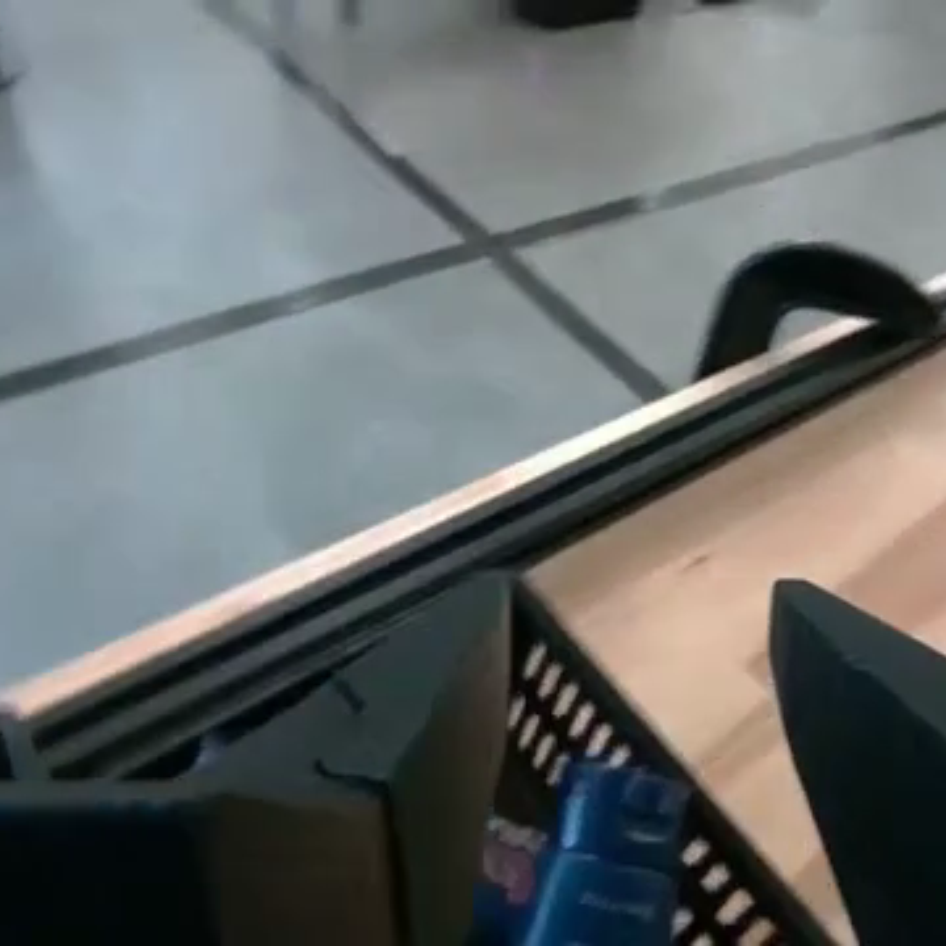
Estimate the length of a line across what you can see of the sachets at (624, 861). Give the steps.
Actual span: about 2.6 cm
Edges: (548, 850), (678, 870)
Span in pixels = sqrt((678 - 548)^2 + (870 - 850)^2) = 132 px
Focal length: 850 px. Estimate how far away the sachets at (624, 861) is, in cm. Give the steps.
Depth = focal length * actual span / span in pixels = 850 * 2.6 / 132 = 16.7 cm
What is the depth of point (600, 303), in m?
1.88
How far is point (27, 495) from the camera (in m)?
1.32
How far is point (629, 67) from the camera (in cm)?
293.4
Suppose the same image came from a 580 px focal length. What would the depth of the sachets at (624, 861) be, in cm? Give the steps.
Depth = focal length * actual span / span in pixels = 580 * 2.6 / 132 = 11.4 cm
